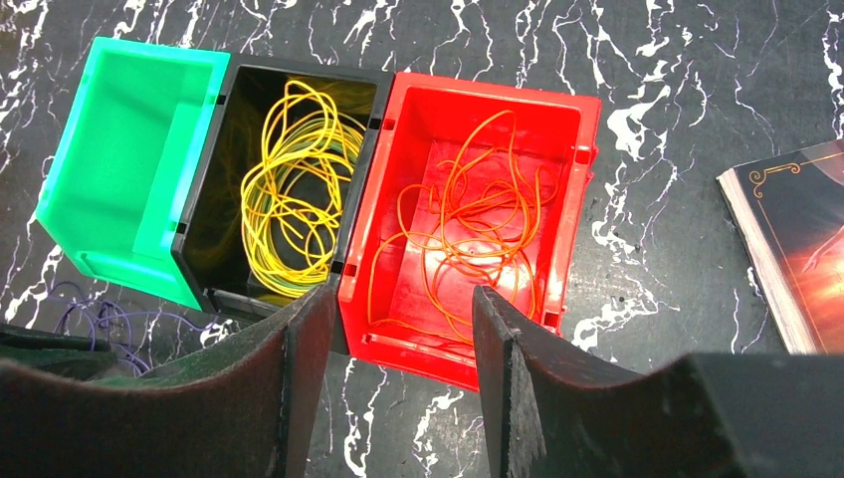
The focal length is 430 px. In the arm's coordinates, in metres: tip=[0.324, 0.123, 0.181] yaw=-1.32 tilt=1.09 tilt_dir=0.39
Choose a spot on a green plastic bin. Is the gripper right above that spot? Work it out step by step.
Green plastic bin: at (132, 138)
Where the gripper would land: (466, 312)
Error right in the image ≈ -0.266 m
Error up in the image ≈ 0.142 m
Image right, in the arm's axes = (cos(yaw), sin(yaw)) = (cos(-1.32), sin(-1.32)) = (0.248, -0.969)
Image up, in the arm's axes = (-sin(yaw), cos(yaw)) = (0.969, 0.248)
Move = error right · image right + error up · image up = -0.266 · (0.248, -0.969) + 0.142 · (0.969, 0.248) = (0.072, 0.293) m
Target = tip + move = (0.324, 0.123) + (0.072, 0.293) = (0.396, 0.416) m
Distance to move = √(0.072² + 0.293²) = 0.302 m
Lined up (within 0.02 m)? 0.302 ≥ 0.02, so no
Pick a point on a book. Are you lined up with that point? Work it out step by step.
Book: at (783, 189)
Where the gripper would land: (466, 312)
Error right in the image ≈ 0.200 m
Error up in the image ≈ 0.071 m
Image right, in the arm's axes = (cos(yaw), sin(yaw)) = (cos(-1.32), sin(-1.32)) = (0.248, -0.969)
Image up, in the arm's axes = (-sin(yaw), cos(yaw)) = (0.969, 0.248)
Move = error right · image right + error up · image up = 0.200 · (0.248, -0.969) + 0.071 · (0.969, 0.248) = (0.118, -0.176) m
Target = tip + move = (0.324, 0.123) + (0.118, -0.176) = (0.442, -0.053) m
Distance to move = √(0.118² + (-0.176)²) = 0.212 m
Lined up (within 0.02 m)? 0.212 ≥ 0.02, so no
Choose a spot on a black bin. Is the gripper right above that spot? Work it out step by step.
Black bin: at (209, 254)
Where the gripper would land: (466, 312)
Error right in the image ≈ -0.171 m
Error up in the image ≈ 0.040 m
Image right, in the arm's axes = (cos(yaw), sin(yaw)) = (cos(-1.32), sin(-1.32)) = (0.248, -0.969)
Image up, in the arm's axes = (-sin(yaw), cos(yaw)) = (0.969, 0.248)
Move = error right · image right + error up · image up = -0.171 · (0.248, -0.969) + 0.040 · (0.969, 0.248) = (-0.004, 0.176) m
Target = tip + move = (0.324, 0.123) + (-0.004, 0.176) = (0.320, 0.299) m
Distance to move = √((-0.004)² + 0.176²) = 0.176 m
Lined up (within 0.02 m)? 0.176 ≥ 0.02, so no
